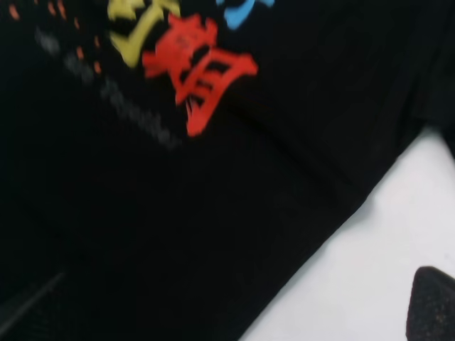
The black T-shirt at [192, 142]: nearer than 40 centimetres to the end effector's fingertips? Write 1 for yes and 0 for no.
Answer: 1
